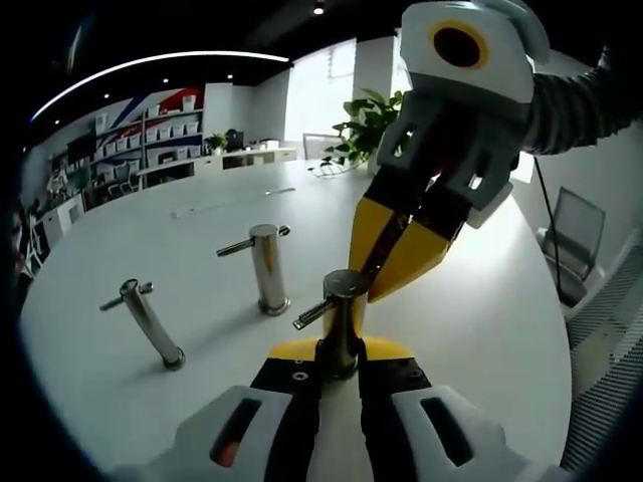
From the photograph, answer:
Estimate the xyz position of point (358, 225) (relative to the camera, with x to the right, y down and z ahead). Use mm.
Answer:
(12, -11, 109)

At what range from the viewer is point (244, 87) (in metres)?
4.014

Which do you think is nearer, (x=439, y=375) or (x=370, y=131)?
(x=439, y=375)

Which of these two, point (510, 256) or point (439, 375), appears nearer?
point (439, 375)

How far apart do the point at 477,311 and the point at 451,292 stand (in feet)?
0.113

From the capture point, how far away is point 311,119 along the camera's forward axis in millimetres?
3392

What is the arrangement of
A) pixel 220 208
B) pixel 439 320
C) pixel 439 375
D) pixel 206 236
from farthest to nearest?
1. pixel 220 208
2. pixel 206 236
3. pixel 439 320
4. pixel 439 375

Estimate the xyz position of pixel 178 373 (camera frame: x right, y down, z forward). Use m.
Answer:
(-0.101, 0.081, 0.090)

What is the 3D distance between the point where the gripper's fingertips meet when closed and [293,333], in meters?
0.039

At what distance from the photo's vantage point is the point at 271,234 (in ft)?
0.413

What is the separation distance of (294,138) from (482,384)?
4.453 m

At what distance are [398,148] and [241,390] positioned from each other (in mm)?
142

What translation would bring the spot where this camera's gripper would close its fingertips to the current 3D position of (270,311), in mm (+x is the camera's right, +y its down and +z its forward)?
(-52, -9, 35)

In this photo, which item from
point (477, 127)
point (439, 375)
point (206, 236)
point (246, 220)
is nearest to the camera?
point (477, 127)

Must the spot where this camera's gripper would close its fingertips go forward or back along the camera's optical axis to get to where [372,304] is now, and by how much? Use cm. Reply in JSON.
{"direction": "forward", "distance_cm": 5.4}

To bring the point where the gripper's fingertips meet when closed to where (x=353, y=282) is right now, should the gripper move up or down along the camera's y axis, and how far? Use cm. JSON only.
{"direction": "up", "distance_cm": 4.3}

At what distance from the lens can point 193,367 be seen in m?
0.098

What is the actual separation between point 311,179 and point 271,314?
21.98 inches

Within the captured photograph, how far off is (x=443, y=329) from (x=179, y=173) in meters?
5.143

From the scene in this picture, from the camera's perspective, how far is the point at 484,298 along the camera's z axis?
6.88 inches

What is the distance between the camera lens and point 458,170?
9.1 cm

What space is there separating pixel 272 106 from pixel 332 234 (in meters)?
5.115

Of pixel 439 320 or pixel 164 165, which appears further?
pixel 164 165

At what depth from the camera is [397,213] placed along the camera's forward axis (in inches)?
4.06

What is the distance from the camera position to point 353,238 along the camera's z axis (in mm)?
110

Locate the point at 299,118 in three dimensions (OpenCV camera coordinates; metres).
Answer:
(-0.693, -2.475, 3.587)

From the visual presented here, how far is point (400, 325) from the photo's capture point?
14.9 centimetres
